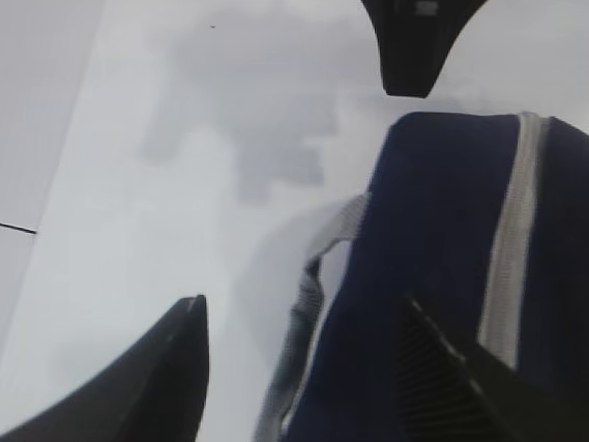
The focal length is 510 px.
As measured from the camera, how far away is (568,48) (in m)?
0.370

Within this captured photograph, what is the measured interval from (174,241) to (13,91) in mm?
231

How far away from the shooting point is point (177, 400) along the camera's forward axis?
0.095 metres

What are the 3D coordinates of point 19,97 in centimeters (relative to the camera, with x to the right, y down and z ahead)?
(-28.1, -12.6, 51.8)

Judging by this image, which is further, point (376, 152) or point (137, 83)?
point (137, 83)

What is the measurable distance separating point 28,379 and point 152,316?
158mm

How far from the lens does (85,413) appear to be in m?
0.073

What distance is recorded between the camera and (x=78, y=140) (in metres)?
0.566

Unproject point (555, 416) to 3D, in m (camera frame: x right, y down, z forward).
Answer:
(0.036, 0.027, 0.073)

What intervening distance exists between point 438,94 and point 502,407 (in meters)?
0.361

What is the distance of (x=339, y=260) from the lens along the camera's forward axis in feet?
1.314

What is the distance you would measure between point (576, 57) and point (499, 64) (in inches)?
2.00

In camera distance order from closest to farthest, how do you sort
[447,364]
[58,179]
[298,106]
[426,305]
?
[447,364] < [426,305] < [298,106] < [58,179]

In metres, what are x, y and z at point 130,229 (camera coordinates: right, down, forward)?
(-0.161, 0.008, 0.502)

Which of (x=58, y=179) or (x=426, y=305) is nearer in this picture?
(x=426, y=305)

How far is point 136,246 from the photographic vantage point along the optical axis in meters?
0.494

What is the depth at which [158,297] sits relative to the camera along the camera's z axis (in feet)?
1.533

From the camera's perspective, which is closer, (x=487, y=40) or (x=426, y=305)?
(x=426, y=305)

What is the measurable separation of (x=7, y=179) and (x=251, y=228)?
0.270m

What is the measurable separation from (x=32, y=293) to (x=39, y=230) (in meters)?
0.068

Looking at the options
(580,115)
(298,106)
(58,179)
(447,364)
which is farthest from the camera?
(58,179)

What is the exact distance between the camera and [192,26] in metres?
0.534

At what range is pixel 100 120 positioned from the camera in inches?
21.97
